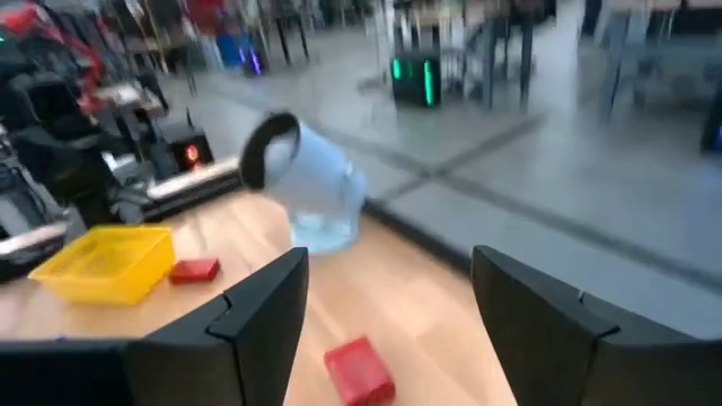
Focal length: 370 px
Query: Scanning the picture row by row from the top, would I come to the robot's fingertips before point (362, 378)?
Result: Yes.
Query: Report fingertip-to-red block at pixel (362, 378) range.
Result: Roughly 247 mm.
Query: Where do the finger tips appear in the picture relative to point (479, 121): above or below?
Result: Below.
